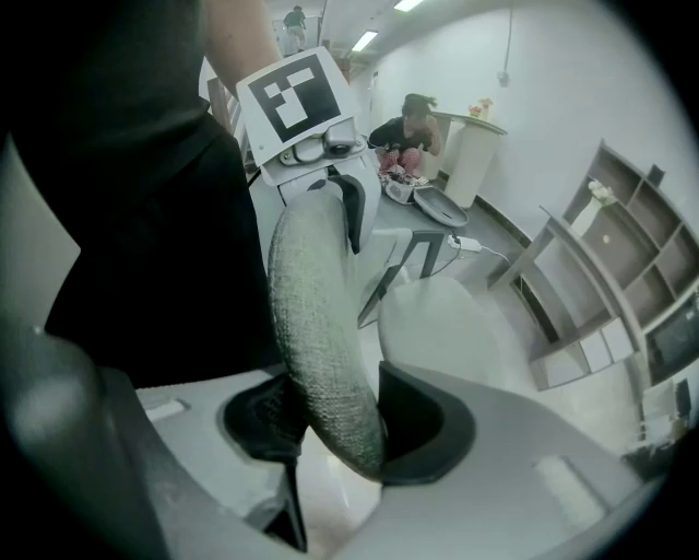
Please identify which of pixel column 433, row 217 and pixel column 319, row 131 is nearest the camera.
Pixel column 319, row 131 sits closer.
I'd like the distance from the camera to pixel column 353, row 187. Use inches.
Roughly 6.7 inches.
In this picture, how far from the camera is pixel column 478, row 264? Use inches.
It's roughly 38.8 inches from the lens.
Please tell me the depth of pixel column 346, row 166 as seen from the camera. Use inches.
It's roughly 5.8 inches from the lens.
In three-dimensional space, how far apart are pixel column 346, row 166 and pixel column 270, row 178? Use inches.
3.0 inches
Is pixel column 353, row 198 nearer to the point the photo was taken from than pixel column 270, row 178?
No.
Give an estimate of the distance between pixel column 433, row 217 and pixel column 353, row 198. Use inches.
The distance is about 44.2 inches.
